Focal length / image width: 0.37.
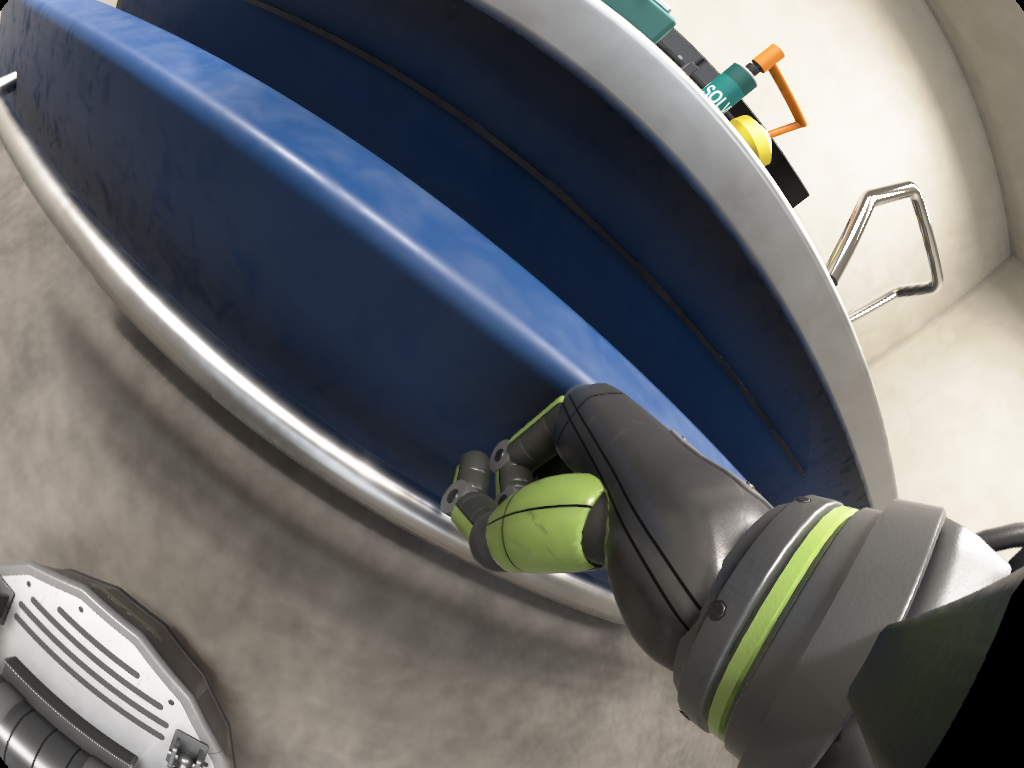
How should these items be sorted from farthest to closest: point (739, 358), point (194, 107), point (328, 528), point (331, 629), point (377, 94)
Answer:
1. point (328, 528)
2. point (331, 629)
3. point (739, 358)
4. point (377, 94)
5. point (194, 107)

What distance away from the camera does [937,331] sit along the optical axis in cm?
190.9

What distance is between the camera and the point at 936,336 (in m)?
1.908

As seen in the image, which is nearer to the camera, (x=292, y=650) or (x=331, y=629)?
(x=292, y=650)

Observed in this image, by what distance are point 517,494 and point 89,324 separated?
104.6 cm

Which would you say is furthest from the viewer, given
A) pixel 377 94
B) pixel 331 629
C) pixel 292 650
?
pixel 331 629

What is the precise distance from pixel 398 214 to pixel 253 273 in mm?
96

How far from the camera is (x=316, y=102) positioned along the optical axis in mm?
321

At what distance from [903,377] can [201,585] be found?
14.608ft

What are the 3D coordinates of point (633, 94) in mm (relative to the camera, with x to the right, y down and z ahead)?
(70, -166, 167)

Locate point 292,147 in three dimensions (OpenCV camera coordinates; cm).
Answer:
(-10.0, -10.7, 13.0)

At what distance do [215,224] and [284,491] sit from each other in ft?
2.232

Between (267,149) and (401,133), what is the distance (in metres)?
0.273

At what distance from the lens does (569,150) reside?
1.062 ft

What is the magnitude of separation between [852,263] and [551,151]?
129.51 inches

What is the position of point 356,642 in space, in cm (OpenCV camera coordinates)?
(-31.4, 52.1, 60.3)

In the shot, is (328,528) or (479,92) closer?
(479,92)

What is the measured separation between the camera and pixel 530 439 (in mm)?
154

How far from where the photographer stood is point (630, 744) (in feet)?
2.587

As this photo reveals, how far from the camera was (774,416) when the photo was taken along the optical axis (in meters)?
0.477

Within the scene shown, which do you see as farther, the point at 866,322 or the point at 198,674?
the point at 866,322

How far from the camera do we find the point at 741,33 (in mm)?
1342

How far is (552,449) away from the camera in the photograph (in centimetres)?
15.2
